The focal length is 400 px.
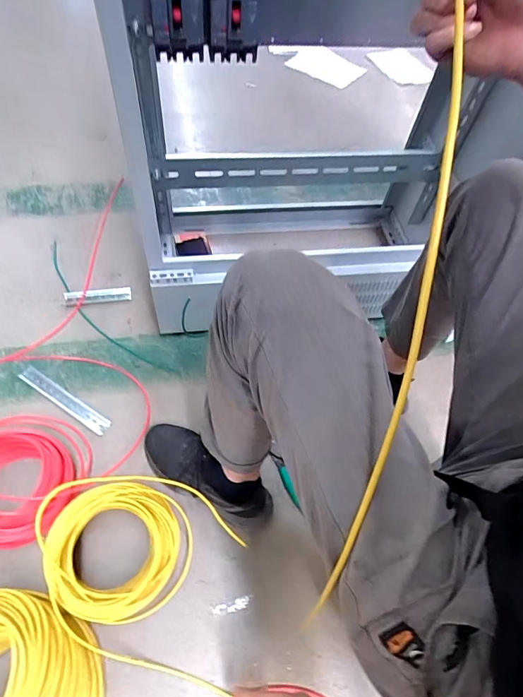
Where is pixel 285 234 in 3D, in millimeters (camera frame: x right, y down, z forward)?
(66, -321, 1192)

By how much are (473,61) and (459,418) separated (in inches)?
14.45

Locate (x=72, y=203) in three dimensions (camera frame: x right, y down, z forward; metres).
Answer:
(-0.520, -0.392, 1.110)

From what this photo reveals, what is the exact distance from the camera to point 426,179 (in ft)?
3.22

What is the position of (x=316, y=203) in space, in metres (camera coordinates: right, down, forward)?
(0.151, -0.401, 1.171)

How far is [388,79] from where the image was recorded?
177.0 cm

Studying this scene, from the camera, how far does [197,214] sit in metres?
1.11

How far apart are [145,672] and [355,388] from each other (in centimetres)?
57.7

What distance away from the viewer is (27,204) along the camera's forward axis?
3.615 feet

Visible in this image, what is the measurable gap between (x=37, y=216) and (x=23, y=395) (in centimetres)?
53.3

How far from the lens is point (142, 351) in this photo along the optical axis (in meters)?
0.90

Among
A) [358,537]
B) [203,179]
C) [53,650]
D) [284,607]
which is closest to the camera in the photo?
[358,537]

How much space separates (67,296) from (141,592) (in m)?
0.70

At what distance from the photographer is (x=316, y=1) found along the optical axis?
2.136ft

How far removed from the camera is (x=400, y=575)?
33.4cm

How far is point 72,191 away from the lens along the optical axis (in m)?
1.12

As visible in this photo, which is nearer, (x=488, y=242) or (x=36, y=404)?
(x=488, y=242)

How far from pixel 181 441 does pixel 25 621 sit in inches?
13.94

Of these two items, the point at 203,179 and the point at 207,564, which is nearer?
the point at 207,564

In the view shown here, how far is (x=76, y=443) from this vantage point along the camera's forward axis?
0.76 meters

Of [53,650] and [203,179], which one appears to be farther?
[203,179]

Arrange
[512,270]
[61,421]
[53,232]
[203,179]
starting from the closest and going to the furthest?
1. [512,270]
2. [61,421]
3. [203,179]
4. [53,232]

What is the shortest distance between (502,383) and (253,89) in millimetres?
1531
